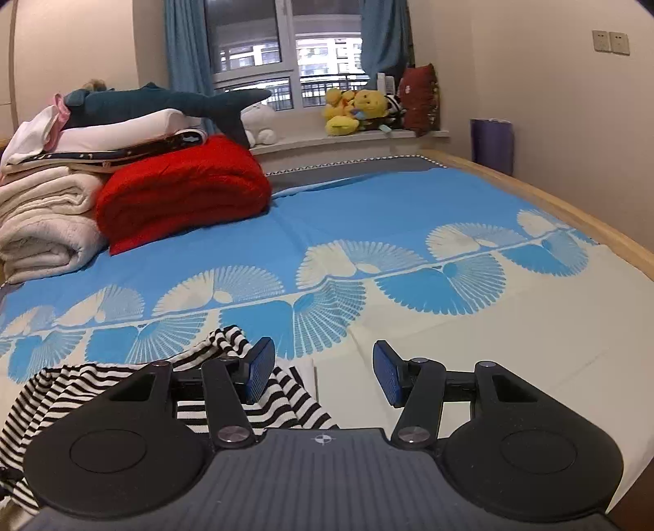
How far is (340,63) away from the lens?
1857 millimetres

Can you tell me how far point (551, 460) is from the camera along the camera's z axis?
0.040m

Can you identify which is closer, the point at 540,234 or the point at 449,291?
the point at 449,291

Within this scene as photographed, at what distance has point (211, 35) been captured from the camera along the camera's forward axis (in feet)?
5.125

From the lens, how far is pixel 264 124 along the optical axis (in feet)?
4.187

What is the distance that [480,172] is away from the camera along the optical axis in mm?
1016

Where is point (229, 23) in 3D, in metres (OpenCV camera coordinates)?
(-0.681, -1.790, 1.547)

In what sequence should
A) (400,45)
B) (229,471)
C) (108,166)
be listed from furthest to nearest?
(400,45)
(108,166)
(229,471)

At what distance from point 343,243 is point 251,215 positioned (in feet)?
1.203

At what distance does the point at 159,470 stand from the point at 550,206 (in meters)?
0.994

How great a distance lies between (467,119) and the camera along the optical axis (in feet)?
4.198

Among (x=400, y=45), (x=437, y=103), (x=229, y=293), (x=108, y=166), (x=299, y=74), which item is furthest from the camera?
(x=299, y=74)

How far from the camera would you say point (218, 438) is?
0.180 ft

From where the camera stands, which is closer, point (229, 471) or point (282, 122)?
point (229, 471)

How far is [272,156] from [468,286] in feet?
3.550

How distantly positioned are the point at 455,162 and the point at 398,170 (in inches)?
10.43

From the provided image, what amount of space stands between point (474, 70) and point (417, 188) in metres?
0.934

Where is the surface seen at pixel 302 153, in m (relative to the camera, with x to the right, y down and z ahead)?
(-0.101, -0.553, 1.318)

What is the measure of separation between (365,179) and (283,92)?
4.276 feet

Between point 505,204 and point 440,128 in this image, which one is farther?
point 440,128

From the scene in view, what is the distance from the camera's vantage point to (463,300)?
0.471 m

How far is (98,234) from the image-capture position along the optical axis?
2.598ft

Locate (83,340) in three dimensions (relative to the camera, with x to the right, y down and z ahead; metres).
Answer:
(-0.490, 0.134, 0.467)
